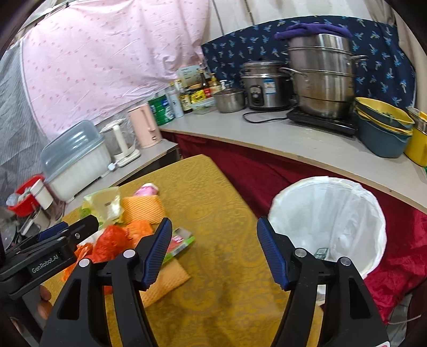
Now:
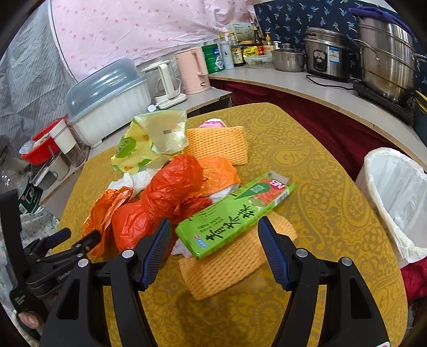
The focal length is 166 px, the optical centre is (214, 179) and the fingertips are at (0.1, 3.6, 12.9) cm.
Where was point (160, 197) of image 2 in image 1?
[101, 252]
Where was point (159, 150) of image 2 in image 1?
[104, 218]
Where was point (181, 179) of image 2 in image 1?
[110, 241]
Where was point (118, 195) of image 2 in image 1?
[83, 249]
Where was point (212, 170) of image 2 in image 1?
[136, 231]
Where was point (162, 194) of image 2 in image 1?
[102, 250]
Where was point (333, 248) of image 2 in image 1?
[221, 286]
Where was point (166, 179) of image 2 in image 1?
[102, 241]
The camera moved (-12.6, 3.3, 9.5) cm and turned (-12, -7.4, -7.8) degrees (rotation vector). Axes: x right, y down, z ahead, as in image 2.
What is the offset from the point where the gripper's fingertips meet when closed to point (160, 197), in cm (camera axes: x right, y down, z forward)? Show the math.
Match in image 1: (101, 252)
Lens distortion: too large to triangulate
Estimated depth ≈ 17.7 cm
Right of the camera ≈ -6.0 cm
Down from the camera ≈ 2.0 cm
Offset = (right, down, depth) − fingertips = (-6.0, 2.0, 17.7) − (0.1, 3.6, 12.9) = (-6.1, -1.6, 4.8) cm
Between the fingers? no
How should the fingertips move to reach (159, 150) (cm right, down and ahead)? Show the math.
Match in image 1: (104, 218)
Lens distortion: too large to triangulate
Estimated depth ≈ 25.0 cm
Right of the camera ≈ -8.6 cm
Down from the camera ≈ -4.6 cm
Offset = (right, down, depth) − fingertips = (-8.6, -4.6, 25.0) − (0.1, 3.6, 12.9) = (-8.7, -8.2, 12.1) cm
Between the fingers? no
